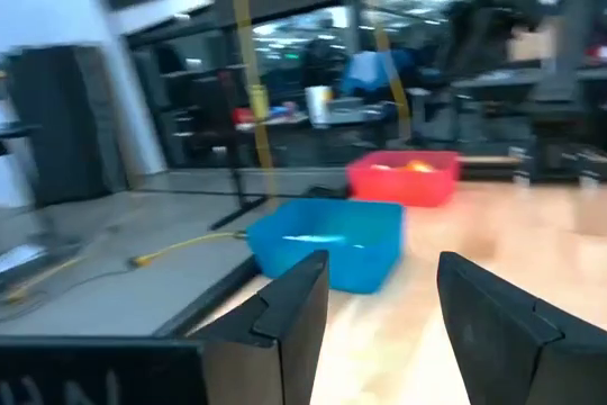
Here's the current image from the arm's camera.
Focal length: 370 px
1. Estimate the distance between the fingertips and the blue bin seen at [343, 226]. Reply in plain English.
approx 43.2 cm
